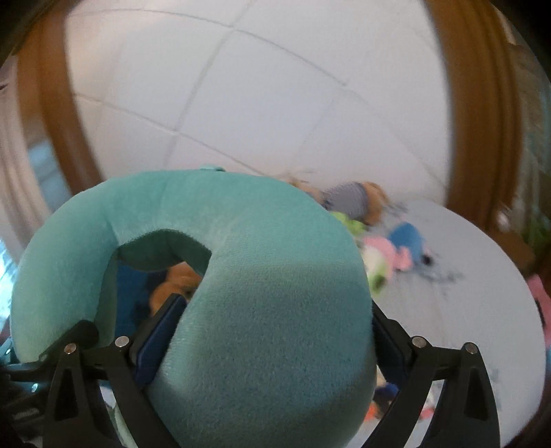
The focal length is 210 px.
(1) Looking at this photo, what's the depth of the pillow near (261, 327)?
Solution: Around 7.3 cm
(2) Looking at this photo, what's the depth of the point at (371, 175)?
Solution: Around 70.9 cm
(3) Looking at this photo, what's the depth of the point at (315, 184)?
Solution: Around 74.5 cm
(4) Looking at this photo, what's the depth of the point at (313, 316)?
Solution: Around 7.7 cm
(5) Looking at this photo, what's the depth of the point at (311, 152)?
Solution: Around 67.7 cm
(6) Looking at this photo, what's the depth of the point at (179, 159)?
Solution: Around 69.6 cm
